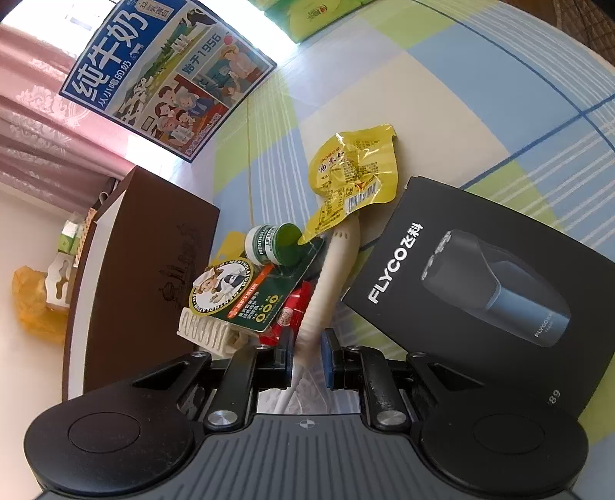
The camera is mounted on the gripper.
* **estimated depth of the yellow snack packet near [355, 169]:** 0.193 metres.
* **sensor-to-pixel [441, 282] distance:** 0.116 metres.
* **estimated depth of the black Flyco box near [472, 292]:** 0.106 metres.
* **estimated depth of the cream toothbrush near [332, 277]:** 0.174 metres.
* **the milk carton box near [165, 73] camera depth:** 0.318 metres.
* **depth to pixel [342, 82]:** 0.268 metres.
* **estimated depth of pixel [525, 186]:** 0.134 metres.
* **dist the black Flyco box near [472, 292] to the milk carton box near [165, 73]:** 0.460 metres.
